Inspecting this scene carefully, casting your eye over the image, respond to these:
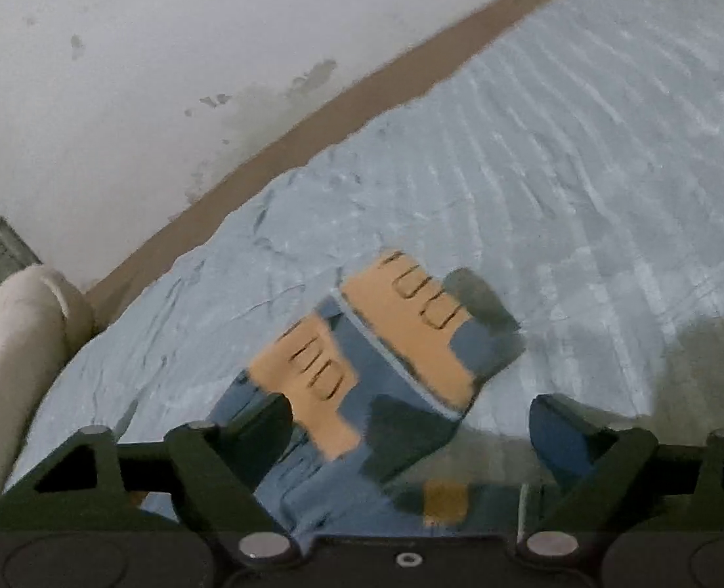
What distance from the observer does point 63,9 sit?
1157 mm

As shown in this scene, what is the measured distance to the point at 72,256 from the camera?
1.835m

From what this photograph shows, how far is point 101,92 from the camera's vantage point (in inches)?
52.71

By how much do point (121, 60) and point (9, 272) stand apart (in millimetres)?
1115

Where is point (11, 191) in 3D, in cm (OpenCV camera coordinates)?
(-152.1, -42.2, 166.7)

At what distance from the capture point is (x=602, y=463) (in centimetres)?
7.6

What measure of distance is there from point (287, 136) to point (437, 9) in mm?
516

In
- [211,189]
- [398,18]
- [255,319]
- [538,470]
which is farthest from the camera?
[211,189]

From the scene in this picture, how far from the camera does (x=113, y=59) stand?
4.137 feet

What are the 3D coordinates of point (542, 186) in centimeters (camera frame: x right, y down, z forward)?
(9.7, -5.9, 24.7)

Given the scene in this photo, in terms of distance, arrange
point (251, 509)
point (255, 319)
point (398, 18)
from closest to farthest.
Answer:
point (251, 509) < point (255, 319) < point (398, 18)

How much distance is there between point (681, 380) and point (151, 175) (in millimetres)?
1675

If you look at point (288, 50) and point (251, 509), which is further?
point (288, 50)

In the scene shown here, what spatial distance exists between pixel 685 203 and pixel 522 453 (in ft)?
0.407

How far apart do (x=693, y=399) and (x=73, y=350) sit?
4.017 feet

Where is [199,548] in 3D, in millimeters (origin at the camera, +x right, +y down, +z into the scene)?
(-21, 32, 54)

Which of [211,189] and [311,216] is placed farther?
[211,189]

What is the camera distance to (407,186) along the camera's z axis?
35.8cm

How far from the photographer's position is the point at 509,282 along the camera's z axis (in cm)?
21.5

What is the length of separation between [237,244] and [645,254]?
0.467m

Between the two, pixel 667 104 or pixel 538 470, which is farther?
pixel 667 104

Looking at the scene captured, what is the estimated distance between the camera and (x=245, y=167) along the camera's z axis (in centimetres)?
130.5

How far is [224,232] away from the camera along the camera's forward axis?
0.650m
